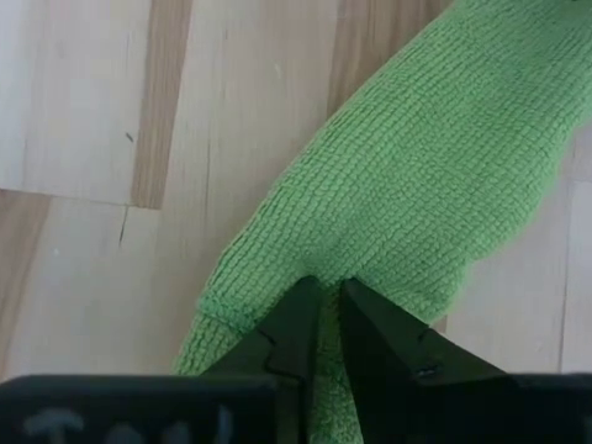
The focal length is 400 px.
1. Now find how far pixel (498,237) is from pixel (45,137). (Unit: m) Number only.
0.12
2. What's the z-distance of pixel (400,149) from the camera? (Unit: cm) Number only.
11
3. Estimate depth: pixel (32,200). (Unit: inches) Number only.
4
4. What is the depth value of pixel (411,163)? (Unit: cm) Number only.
11
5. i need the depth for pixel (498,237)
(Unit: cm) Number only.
11
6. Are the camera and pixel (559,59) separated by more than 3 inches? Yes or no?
yes
